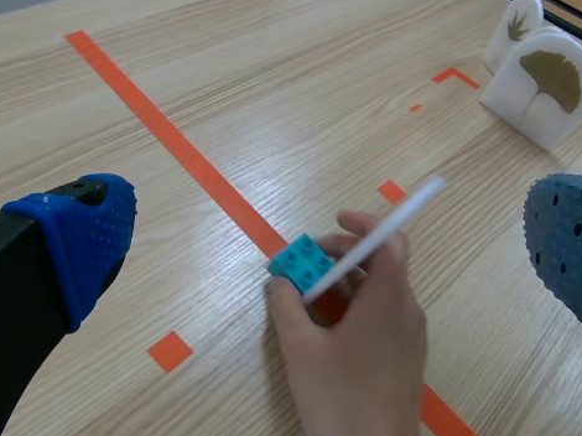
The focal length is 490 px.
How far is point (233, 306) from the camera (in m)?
0.33
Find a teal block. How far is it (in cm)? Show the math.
Pixel: (299, 261)
Edge pixels: (285, 249), (317, 281)
Size in pixels = sqrt((317 - 285)^2 + (281 - 249)^2) = 45 px
Physical size ≈ 3.0 cm
Distance = focal length * physical size / size in pixels = 490 * 3.0 / 45 = 32.7 cm
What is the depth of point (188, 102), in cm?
44.3
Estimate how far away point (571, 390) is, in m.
0.32
